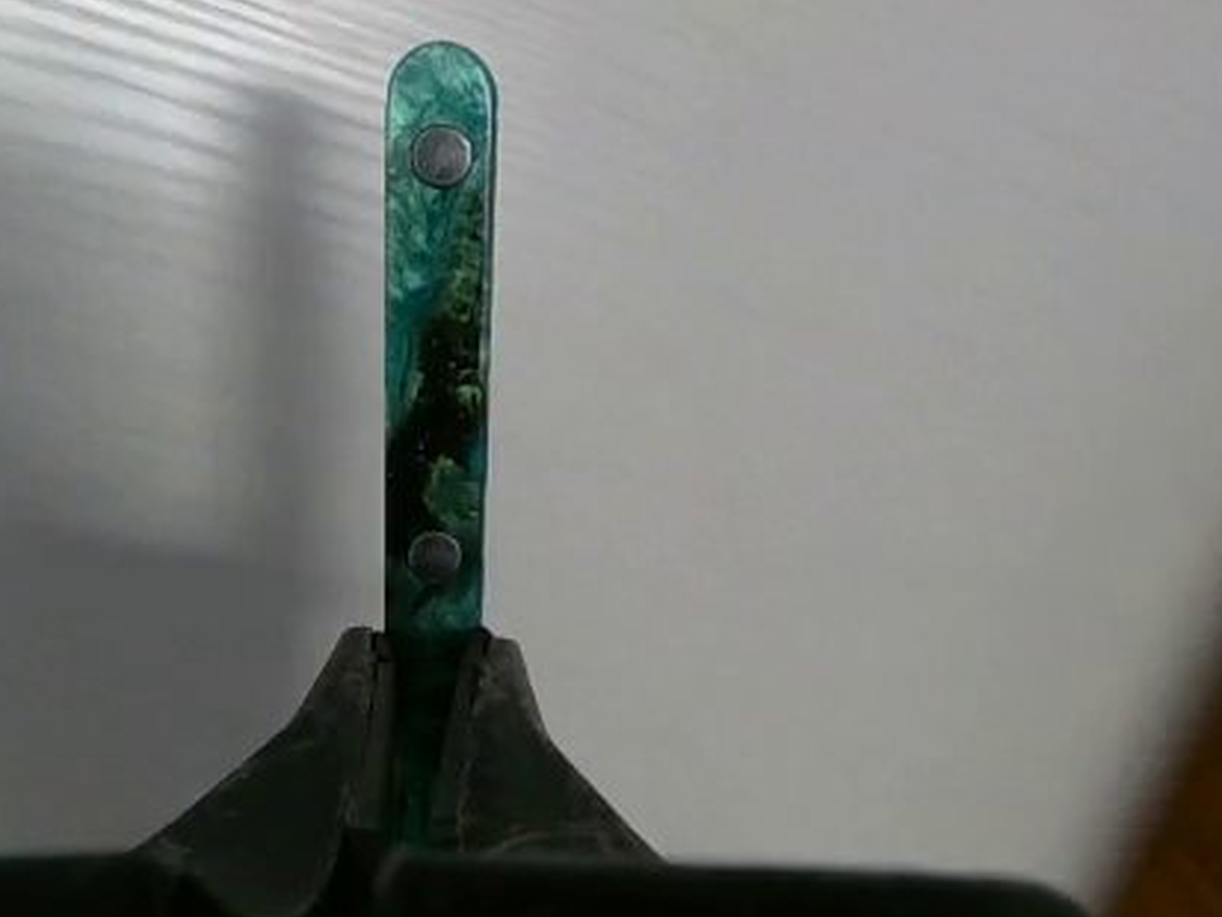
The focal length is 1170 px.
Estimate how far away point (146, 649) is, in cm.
18.3
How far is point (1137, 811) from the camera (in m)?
0.29
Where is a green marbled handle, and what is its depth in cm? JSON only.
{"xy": [439, 347], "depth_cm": 12.3}
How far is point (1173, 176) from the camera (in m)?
0.23
